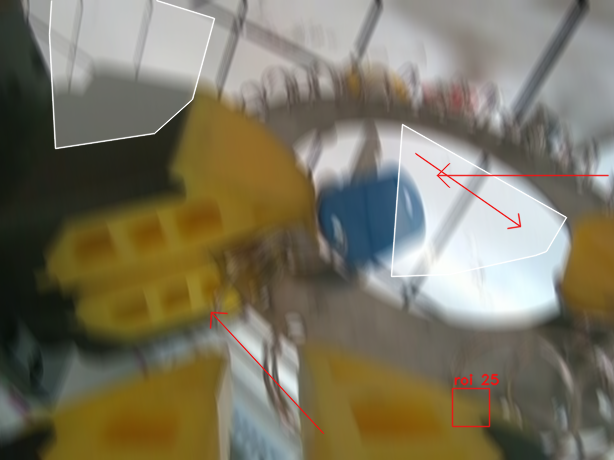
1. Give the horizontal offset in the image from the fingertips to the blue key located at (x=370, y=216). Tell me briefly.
About 1.0 inches right, I think.
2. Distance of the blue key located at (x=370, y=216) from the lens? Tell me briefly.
Somewhere near 4.7 inches.
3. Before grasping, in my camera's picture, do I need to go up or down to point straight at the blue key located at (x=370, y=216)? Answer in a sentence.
The answer is up.
